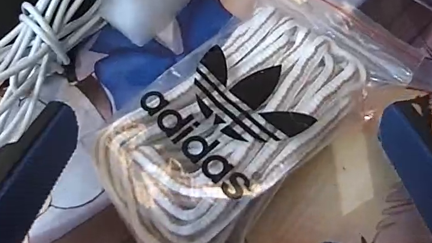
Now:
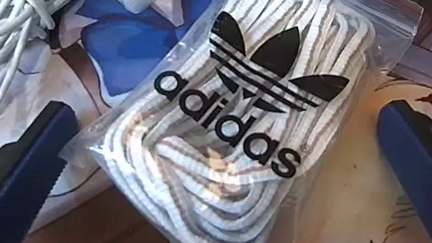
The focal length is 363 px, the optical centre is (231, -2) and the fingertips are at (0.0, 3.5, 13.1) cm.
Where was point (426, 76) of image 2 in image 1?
[413, 80]
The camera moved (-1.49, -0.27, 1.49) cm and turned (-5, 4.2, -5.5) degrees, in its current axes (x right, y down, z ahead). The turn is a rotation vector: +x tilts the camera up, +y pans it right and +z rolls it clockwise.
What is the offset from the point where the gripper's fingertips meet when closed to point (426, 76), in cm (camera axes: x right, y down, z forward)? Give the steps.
Match in image 1: (413, 80)
Lens distortion: too large to triangulate
Depth ≈ 12.3 cm
Right of the camera ≈ 7.6 cm
Down from the camera ≈ 3.0 cm
From the fingertips = (right, down, depth) − fingertips = (7.6, 3.0, 12.3) − (0.0, 3.5, 13.1) = (7.6, -0.5, -0.8) cm
Between the fingers? no
